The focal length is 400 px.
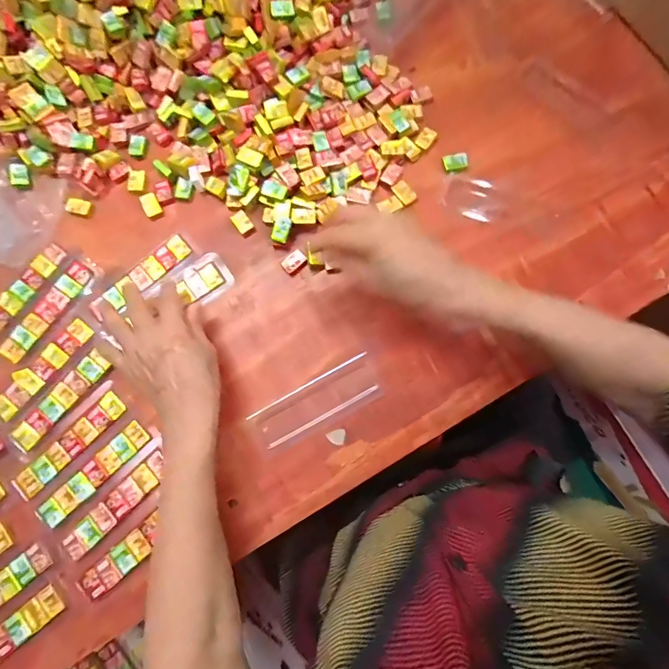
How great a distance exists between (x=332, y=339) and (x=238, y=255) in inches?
5.37

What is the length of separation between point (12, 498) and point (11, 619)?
0.340ft

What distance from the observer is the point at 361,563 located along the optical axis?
32.9cm

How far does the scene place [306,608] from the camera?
1.471 feet

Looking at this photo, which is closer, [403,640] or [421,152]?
[403,640]

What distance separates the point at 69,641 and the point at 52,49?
59.8 centimetres

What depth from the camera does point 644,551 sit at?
238 mm

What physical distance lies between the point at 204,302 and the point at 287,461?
184 mm

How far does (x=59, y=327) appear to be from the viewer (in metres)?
0.42

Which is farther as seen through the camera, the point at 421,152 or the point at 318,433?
the point at 421,152

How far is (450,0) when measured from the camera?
0.49 meters

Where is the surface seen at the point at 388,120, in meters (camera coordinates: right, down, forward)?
(0.060, -0.238, 0.448)

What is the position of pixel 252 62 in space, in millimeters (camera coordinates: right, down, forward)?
(-93, -305, 453)

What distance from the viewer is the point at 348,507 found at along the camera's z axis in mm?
475

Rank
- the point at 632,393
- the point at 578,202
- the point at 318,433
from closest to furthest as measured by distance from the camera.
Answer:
the point at 632,393, the point at 318,433, the point at 578,202

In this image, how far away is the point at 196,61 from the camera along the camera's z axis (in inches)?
17.92

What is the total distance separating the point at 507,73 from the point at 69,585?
0.70 m

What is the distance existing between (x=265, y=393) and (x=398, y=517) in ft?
0.56

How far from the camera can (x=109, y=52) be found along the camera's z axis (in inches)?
17.71

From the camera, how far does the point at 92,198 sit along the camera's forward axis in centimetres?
45.0

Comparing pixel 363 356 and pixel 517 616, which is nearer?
pixel 517 616

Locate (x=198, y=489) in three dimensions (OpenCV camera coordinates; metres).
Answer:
(-0.109, 0.124, 0.324)

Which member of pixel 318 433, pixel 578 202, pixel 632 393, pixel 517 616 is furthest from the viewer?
pixel 578 202
